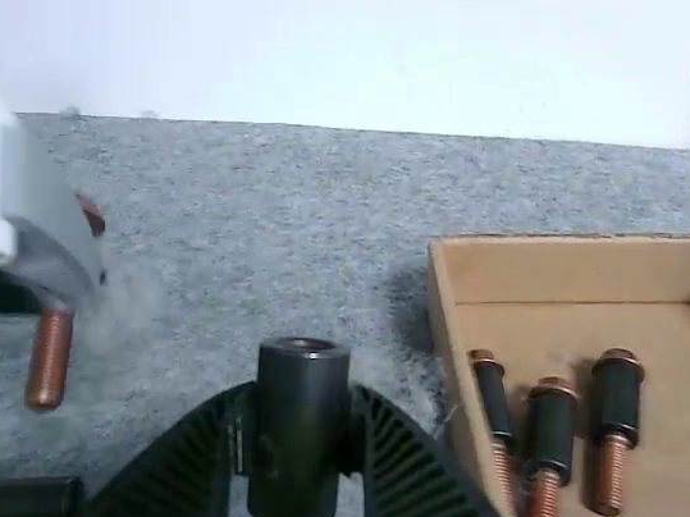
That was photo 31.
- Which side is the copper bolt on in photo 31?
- left
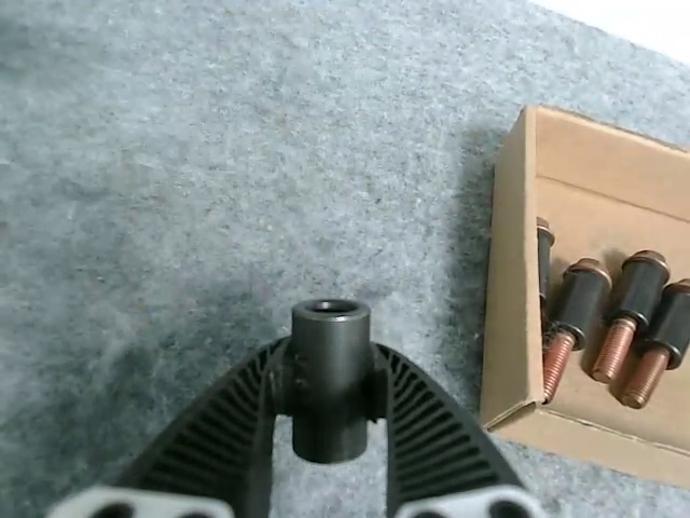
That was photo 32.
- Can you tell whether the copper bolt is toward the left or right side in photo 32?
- right
